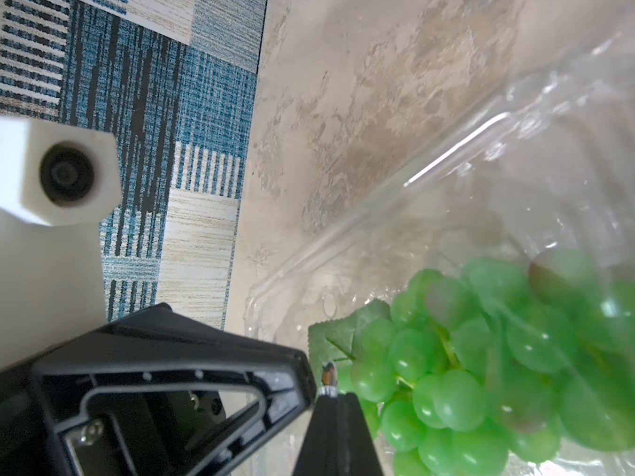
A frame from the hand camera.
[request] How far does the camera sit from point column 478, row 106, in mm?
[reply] Roughly 169 millimetres.
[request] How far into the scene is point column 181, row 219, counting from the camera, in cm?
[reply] Roughly 54 centimetres.
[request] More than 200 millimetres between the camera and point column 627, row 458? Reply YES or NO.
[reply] NO.
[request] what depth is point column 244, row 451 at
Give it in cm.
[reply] Roughly 10 centimetres.
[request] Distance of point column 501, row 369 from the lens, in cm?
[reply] Roughly 10 centimetres.
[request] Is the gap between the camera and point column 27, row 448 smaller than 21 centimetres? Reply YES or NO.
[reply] YES.
